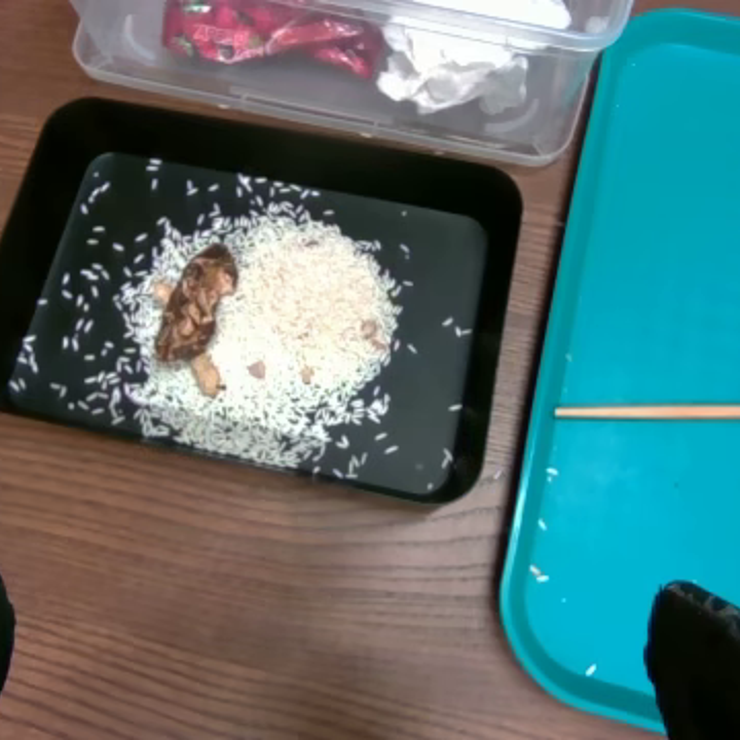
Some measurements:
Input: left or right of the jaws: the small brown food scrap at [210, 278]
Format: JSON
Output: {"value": "left"}
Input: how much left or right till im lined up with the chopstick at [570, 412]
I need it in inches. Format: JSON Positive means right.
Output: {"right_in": 5.0}
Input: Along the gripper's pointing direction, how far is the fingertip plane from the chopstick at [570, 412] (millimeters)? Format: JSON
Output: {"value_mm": 239}
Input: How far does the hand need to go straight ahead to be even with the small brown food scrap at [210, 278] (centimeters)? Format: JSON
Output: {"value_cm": 28.2}
